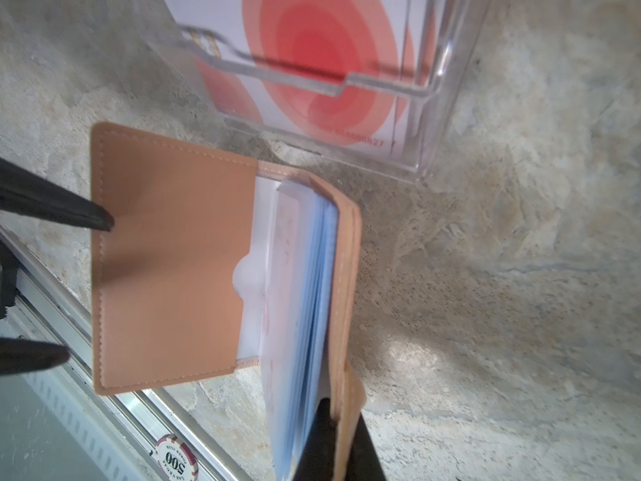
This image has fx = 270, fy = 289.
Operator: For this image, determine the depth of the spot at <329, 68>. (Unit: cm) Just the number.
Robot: 9.2
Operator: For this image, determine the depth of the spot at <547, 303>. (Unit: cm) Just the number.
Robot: 10.0
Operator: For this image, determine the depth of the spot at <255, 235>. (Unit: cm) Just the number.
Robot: 14.1
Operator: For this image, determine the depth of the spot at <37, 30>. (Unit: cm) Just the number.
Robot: 19.9
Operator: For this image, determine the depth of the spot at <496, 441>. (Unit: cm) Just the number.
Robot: 11.4
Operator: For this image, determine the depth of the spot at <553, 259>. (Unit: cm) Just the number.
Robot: 9.8
